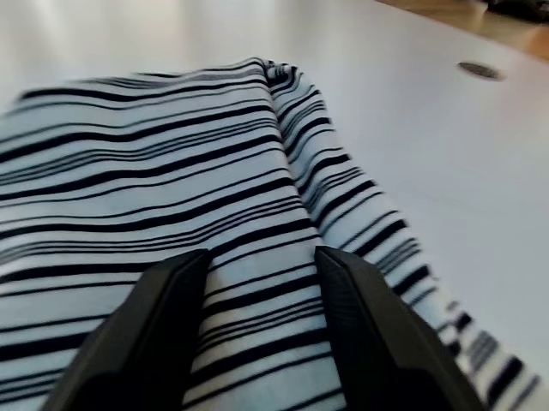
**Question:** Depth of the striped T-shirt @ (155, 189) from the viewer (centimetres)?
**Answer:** 11.9

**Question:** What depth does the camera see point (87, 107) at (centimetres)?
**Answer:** 13.7

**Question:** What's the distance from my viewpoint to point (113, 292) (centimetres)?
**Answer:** 9.0

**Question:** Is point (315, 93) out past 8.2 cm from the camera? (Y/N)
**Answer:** Y

